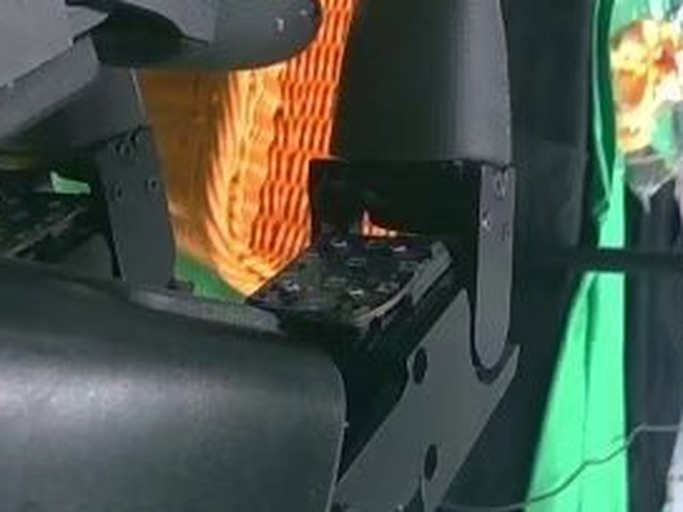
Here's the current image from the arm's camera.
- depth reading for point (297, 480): 3.9 inches
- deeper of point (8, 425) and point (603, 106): point (603, 106)
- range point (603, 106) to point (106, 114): 36.8 inches
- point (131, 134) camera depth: 6.6 inches
